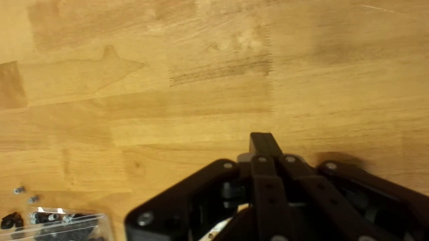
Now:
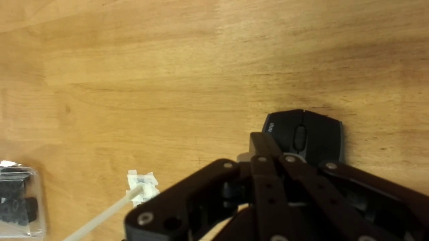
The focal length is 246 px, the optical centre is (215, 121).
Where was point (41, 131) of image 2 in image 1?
[109, 183]
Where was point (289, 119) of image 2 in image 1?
hidden
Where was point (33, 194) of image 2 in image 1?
[103, 235]
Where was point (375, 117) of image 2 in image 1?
[385, 165]
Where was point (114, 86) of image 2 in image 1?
[183, 147]
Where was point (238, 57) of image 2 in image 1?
[289, 127]
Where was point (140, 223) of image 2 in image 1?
on the gripper
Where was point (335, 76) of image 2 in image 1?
[359, 141]
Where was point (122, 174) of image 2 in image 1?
hidden
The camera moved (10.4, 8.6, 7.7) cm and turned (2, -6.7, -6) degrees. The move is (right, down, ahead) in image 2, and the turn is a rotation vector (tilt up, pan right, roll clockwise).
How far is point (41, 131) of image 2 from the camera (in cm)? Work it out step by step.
Same point in image 1: (109, 183)
Lens distortion: small
Without the rotation = (109, 183) rotated by (-2, 6.7, 6) degrees = (135, 180)
Disparity in x = 135 - 41 = 94 px
Pixels from centre = 135 - 215 = -80 px
Depth = (focal length · move right - pixels from centre · move ahead) / disparity = (246 · 10.4 - (-80) · 7.7) / 94 = (2558.4 - (-616)) / 94 = 3174.4 / 94 = 33.8 cm
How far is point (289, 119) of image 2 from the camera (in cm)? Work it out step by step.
Same point in image 1: hidden, so can't triangulate
Depth ≈ 19.1 cm
